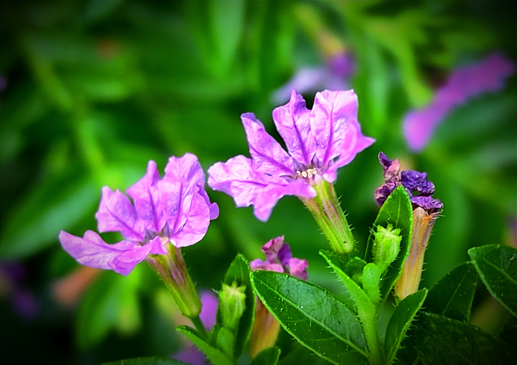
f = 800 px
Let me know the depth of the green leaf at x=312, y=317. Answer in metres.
approximately 0.056 metres
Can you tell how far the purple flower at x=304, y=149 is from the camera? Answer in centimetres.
approximately 5.9 centimetres
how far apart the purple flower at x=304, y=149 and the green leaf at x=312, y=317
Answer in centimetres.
approximately 1.2 centimetres
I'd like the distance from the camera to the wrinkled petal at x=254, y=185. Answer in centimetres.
approximately 5.6 centimetres
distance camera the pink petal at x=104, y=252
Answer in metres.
approximately 0.058 metres
